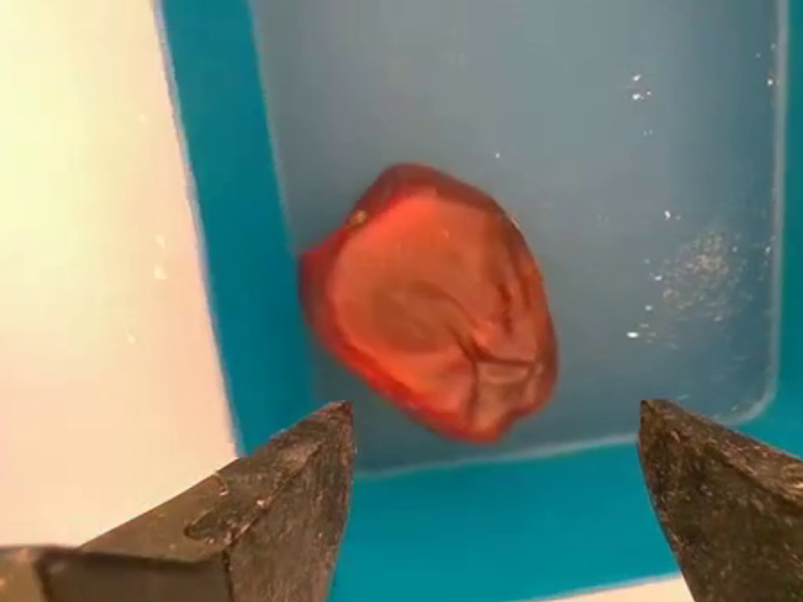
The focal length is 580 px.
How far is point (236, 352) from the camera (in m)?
0.125
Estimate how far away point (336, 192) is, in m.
0.177
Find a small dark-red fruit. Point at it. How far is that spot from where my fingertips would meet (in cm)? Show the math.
Where the fingertips would meet: pixel (497, 427), depth ≈ 11.0 cm
Small dark-red fruit: pixel (430, 295), depth ≈ 13.6 cm
Forward = object depth − fingertip depth = 13.6 − 11.0 = 2.6 cm
Right of the fingertips ≈ -1.3 cm
Down from the fingertips ≈ -2.6 cm
Straight-line distance = √(forward² + right² + down²) = √(2.6² + (-1.3)² + (-2.6)²) = 3.9 cm
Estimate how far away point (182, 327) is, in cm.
18.3
